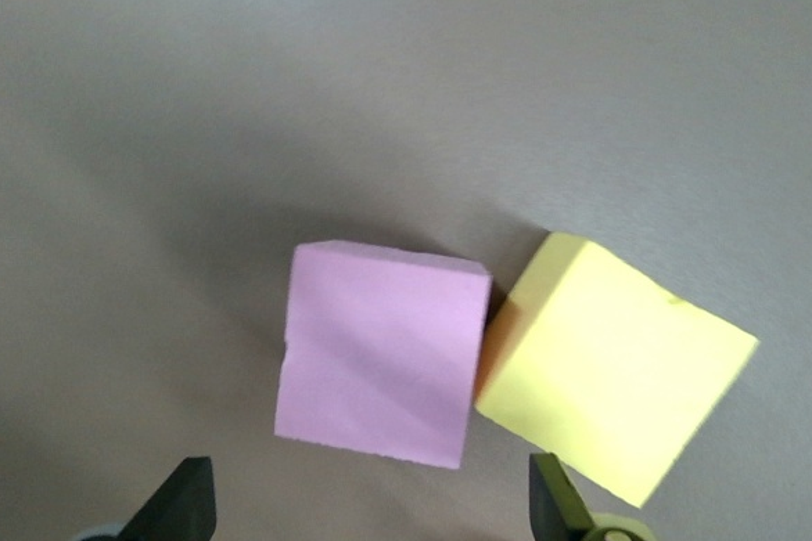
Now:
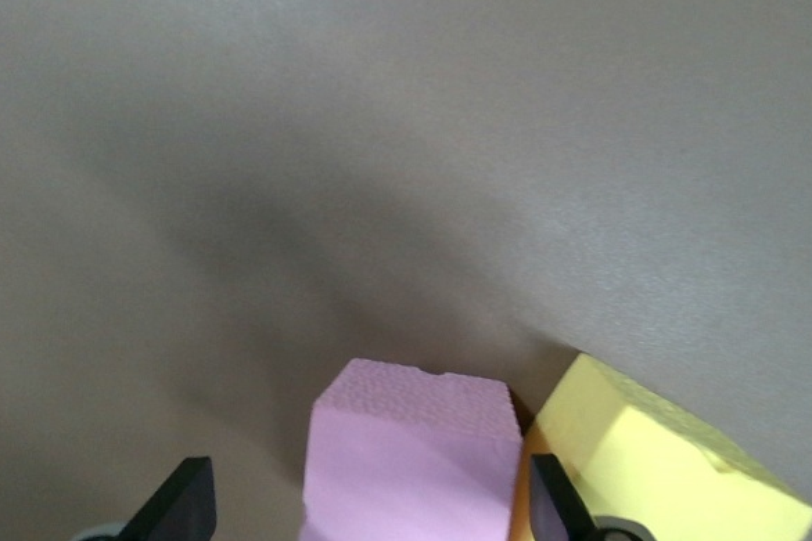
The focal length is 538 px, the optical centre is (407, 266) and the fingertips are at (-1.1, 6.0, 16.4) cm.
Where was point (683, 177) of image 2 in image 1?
[648, 68]
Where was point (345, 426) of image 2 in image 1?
[325, 263]
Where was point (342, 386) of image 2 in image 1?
[322, 244]
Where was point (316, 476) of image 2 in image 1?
[297, 306]
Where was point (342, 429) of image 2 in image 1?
[323, 266]
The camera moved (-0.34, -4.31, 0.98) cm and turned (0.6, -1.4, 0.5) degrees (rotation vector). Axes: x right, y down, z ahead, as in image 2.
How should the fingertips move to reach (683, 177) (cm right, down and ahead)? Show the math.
Match in image 1: (648, 68)
Lens distortion: small
Corrected for the turn = (648, 68) rotated by (-0.6, 1.4, -0.5) degrees = (661, 70)
Parallax in y = 70 - 177 = -107 px
Pixels from centre = 70 - 266 = -196 px
Depth = (focal length · move down - pixels from centre · move ahead) / parallax = (538 · (-4.31) - (-196) · 0.98) / (-107) = (-2318.78 - (-192.08)) / (-107) = -2126.7 / (-107) = 19.9 cm
Right of the camera = (x - centre x) · depth / focal length = (683 - 407) · 19.9 / 538 = 10.2 cm
Down from the camera = (y - centre y) · depth / focal length = (177 - 266) · 19.9 / 538 = -3.3 cm
Offset = (right, down, depth) - fingertips = (10.2, -3.3, 19.9) - (-1.1, 6.0, 16.4) = (11.3, -9.3, 3.5) cm
Between the fingers? no
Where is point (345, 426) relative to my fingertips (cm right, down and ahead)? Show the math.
Match in image 1: (325, 263)
Lens distortion: small
Corrected for the turn = (325, 263) rotated by (-0.6, 1.4, -0.5) degrees = (338, 269)
Parallax in y = 269 - 426 = -157 px
Pixels from centre = 269 - 266 = 3 px
Depth = (focal length · move down - pixels from centre · move ahead) / parallax = (538 · (-4.31) - 3 · 0.98) / (-157) = (-2318.78 - 2.94) / (-157) = -2321.72 / (-157) = 14.8 cm
Right of the camera = (x - centre x) · depth / focal length = (345 - 407) · 14.8 / 538 = -1.7 cm
Down from the camera = (y - centre y) · depth / focal length = (426 - 266) · 14.8 / 538 = 4.4 cm
Offset = (right, down, depth) - fingertips = (-1.7, 4.4, 14.8) - (-1.1, 6.0, 16.4) = (-0.6, -1.6, -1.6) cm
Between the fingers? maybe
